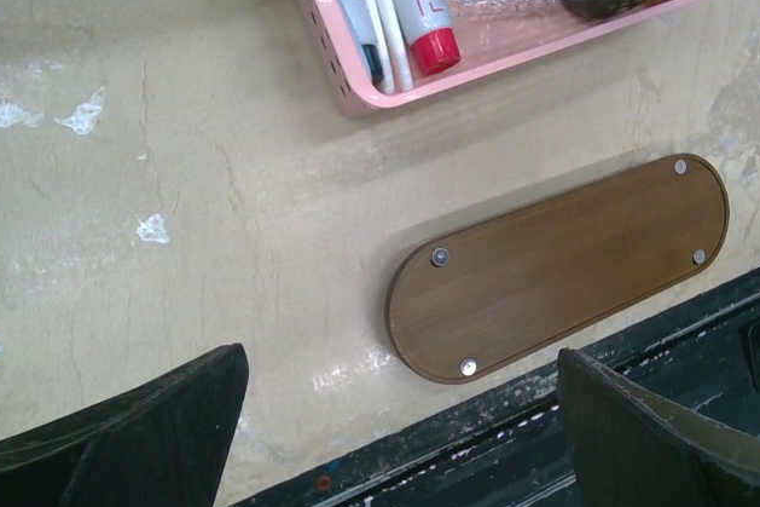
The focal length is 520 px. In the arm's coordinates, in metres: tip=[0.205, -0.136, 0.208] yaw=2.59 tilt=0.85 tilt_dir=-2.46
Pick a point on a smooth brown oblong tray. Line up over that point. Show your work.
Smooth brown oblong tray: at (556, 263)
Going straight down, the gripper lands at: (302, 293)
Offset right in the image ≈ 0.177 m
Offset up in the image ≈ 0.020 m
Image right, in the arm's axes = (cos(yaw), sin(yaw)) = (cos(2.59), sin(2.59)) = (-0.852, 0.524)
Image up, in the arm's axes = (-sin(yaw), cos(yaw)) = (-0.524, -0.852)
Move = offset right × image right + offset up × image up = 0.177 × (-0.852, 0.524) + 0.020 × (-0.524, -0.852) = (-0.161, 0.076) m
Goal = tip + move = (0.205, -0.136) + (-0.161, 0.076) = (0.044, -0.060) m
Length of the move = √((-0.161)² + 0.076²) = 0.178 m
Already lined up (within 0.02 m)? 0.178 ≥ 0.02, so no
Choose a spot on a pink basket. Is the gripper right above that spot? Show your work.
Pink basket: at (520, 33)
Going straight down, the gripper lands at: (302, 293)
Offset right in the image ≈ 0.155 m
Offset up in the image ≈ 0.187 m
Image right, in the arm's axes = (cos(yaw), sin(yaw)) = (cos(2.59), sin(2.59)) = (-0.852, 0.524)
Image up, in the arm's axes = (-sin(yaw), cos(yaw)) = (-0.524, -0.852)
Move = offset right × image right + offset up × image up = 0.155 × (-0.852, 0.524) + 0.187 × (-0.524, -0.852) = (-0.230, -0.078) m
Goal = tip + move = (0.205, -0.136) + (-0.230, -0.078) = (-0.025, -0.214) m
Length of the move = √((-0.230)² + (-0.078)²) = 0.243 m
Lined up (within 0.02 m)? 0.243 ≥ 0.02, so no
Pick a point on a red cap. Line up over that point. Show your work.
Red cap: at (435, 47)
Going straight down, the gripper lands at: (302, 293)
Offset right in the image ≈ 0.076 m
Offset up in the image ≈ 0.153 m
Image right, in the arm's axes = (cos(yaw), sin(yaw)) = (cos(2.59), sin(2.59)) = (-0.852, 0.524)
Image up, in the arm's axes = (-sin(yaw), cos(yaw)) = (-0.524, -0.852)
Move = offset right × image right + offset up × image up = 0.076 × (-0.852, 0.524) + 0.153 × (-0.524, -0.852) = (-0.145, -0.091) m
Goal = tip + move = (0.205, -0.136) + (-0.145, -0.091) = (0.060, -0.227) m
Length of the move = √((-0.145)² + (-0.091)²) = 0.171 m
Already lined up (within 0.02 m)? 0.171 ≥ 0.02, so no
